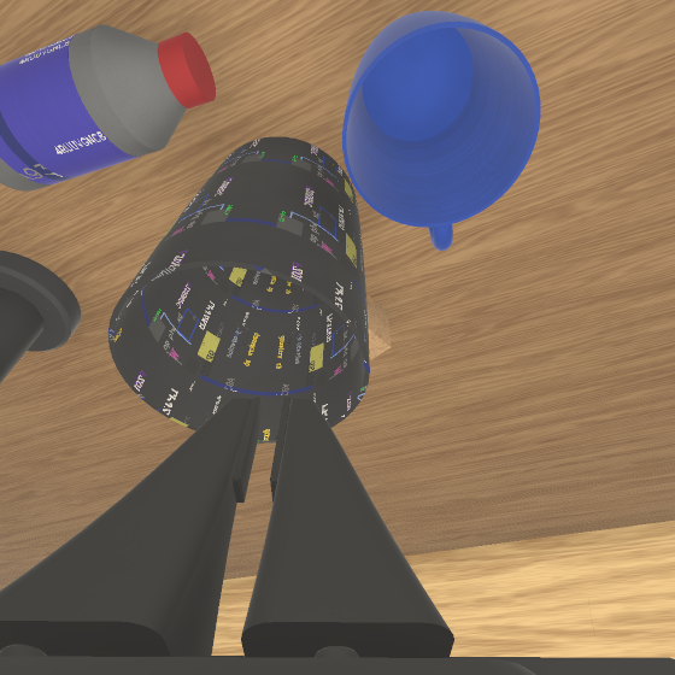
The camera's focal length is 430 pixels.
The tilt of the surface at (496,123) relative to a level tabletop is 86 deg.
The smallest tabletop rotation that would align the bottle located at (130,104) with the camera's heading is 71 deg.
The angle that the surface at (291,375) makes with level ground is 88 deg.
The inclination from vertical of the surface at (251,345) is 2 deg.
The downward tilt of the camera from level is 47 deg.
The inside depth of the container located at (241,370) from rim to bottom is 14.3 centimeters.
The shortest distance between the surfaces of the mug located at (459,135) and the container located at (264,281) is 2.0 centimeters.
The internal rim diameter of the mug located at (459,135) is 7.3 centimeters.
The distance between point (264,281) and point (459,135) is 15.9 centimeters.
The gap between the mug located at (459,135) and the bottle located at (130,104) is 7.1 centimeters.
